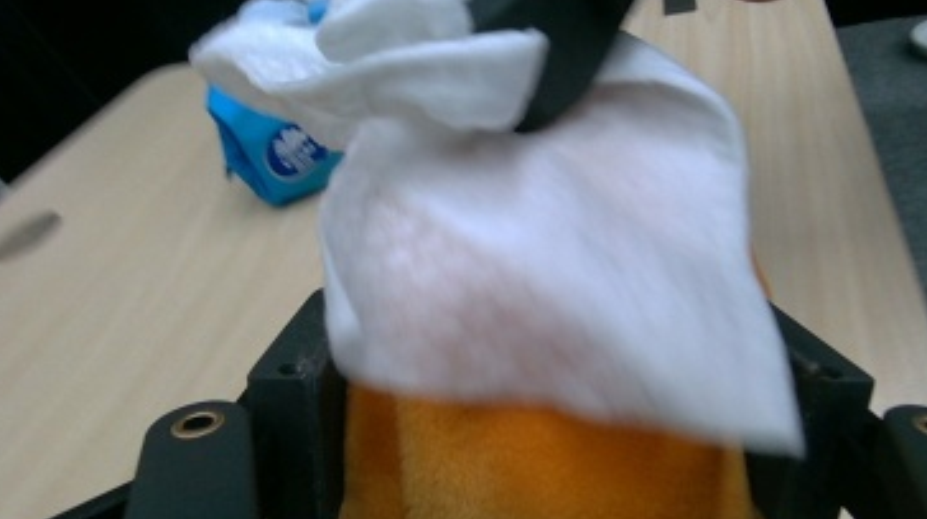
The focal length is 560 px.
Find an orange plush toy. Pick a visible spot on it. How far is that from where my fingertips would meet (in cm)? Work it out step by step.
Where the fingertips would meet: at (528, 314), depth ≈ 11.4 cm
Orange plush toy: at (541, 494), depth ≈ 6.9 cm
Ahead = object depth - fingertip depth = 6.9 - 11.4 = -4.5 cm
Right of the fingertips ≈ -0.2 cm
Down from the fingertips ≈ 2.0 cm
Distance = √(ahead² + right² + down²) = √((-4.5)² + (-0.2)² + 2.0²) = 4.9 cm
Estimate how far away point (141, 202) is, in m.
0.38
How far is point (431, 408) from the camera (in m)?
0.07
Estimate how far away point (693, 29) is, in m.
0.35
